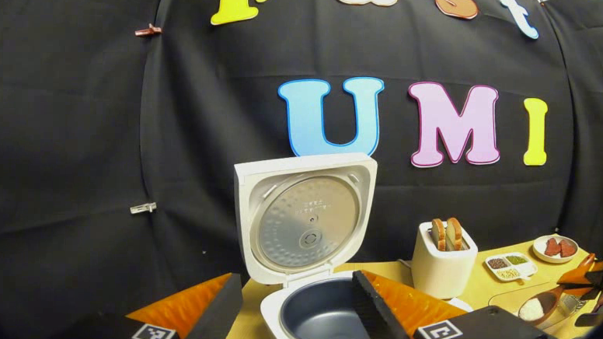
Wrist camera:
### distance from camera to the white toaster seen at 444,259, in m? Digits only.
0.451

### Tell which is farther away: the point at 500,136 or the point at 308,319.
point at 500,136

### Figure out whether the point at 266,323 or the point at 461,26 is nearer the camera.
point at 266,323

